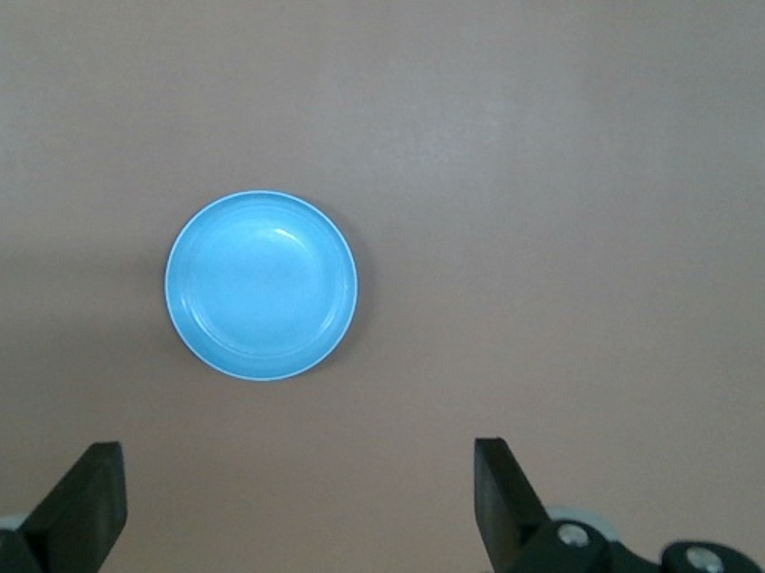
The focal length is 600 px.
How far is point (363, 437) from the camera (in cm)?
64.8
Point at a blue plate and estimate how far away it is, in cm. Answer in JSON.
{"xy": [258, 286], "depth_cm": 63.1}
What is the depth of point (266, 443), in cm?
64.8
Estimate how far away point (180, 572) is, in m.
0.657
